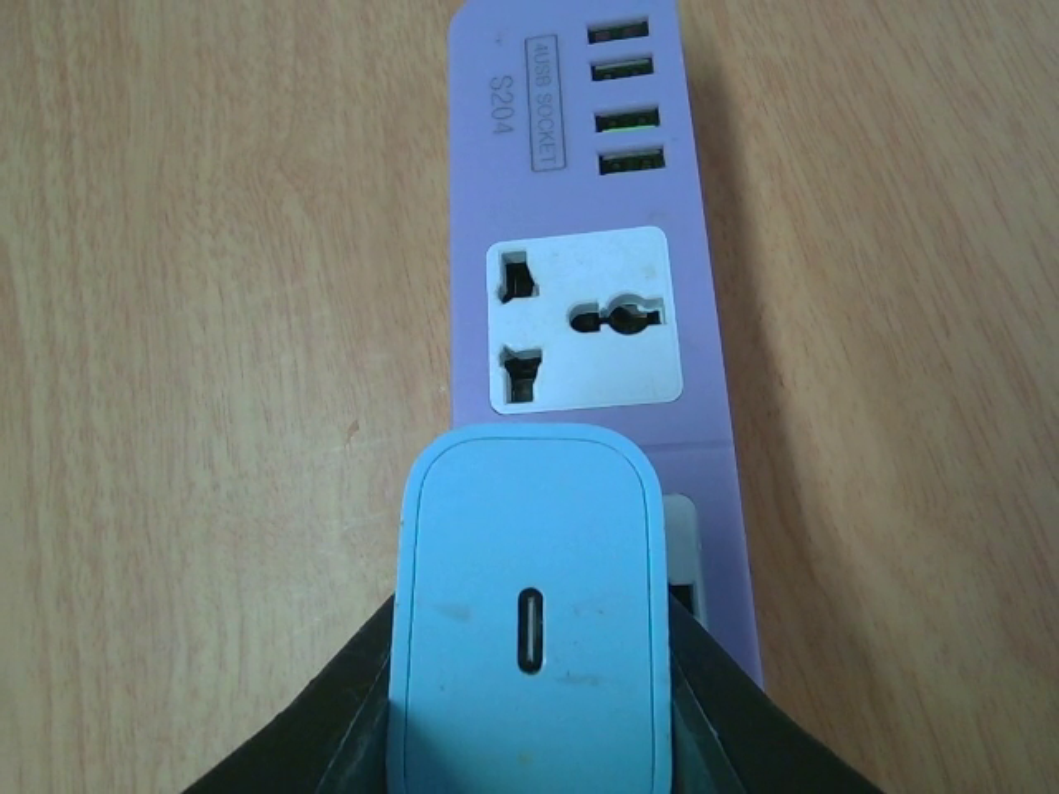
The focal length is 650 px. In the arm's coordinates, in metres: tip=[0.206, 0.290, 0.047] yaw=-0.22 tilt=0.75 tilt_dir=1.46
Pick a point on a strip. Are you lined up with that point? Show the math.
Strip: pixel (579, 166)
Where the gripper would land, going straight down: (529, 622)
Error right in the picture ≈ 0.009 m
Error up in the picture ≈ 0.083 m
Picture right, in the arm's axes = (cos(yaw), sin(yaw)) = (cos(-0.22), sin(-0.22)) = (0.976, -0.218)
Picture up, in the arm's axes = (-sin(yaw), cos(yaw)) = (0.218, 0.976)
Move = error right × picture right + error up × picture up = 0.009 × (0.976, -0.218) + 0.083 × (0.218, 0.976) = (0.027, 0.079) m
Goal = tip + move = (0.206, 0.290) + (0.027, 0.079) = (0.233, 0.369) m
Length of the move = √(0.027² + 0.079²) = 0.083 m
Lined up (within 0.02 m)? 0.083 ≥ 0.02, so no
